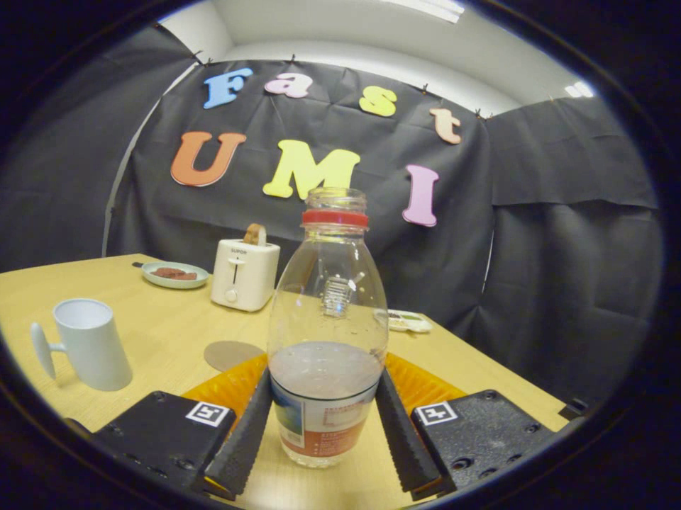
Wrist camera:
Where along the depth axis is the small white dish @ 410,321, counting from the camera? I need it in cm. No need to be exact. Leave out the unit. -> 62
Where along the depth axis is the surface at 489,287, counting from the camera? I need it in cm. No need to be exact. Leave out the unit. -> 95
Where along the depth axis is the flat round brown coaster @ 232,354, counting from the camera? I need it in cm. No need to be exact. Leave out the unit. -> 29
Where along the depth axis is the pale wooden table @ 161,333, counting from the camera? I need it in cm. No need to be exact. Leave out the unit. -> 27
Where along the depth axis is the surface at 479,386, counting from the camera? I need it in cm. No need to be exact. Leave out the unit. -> 31
